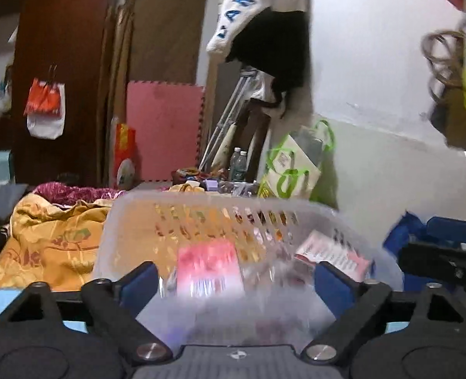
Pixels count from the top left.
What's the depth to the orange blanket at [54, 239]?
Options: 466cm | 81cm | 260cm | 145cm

81cm

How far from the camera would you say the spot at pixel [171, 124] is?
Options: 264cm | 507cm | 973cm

264cm

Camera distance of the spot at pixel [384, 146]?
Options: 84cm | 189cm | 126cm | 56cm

84cm

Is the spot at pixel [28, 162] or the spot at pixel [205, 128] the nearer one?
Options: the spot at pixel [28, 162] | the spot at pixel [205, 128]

the spot at pixel [28, 162]

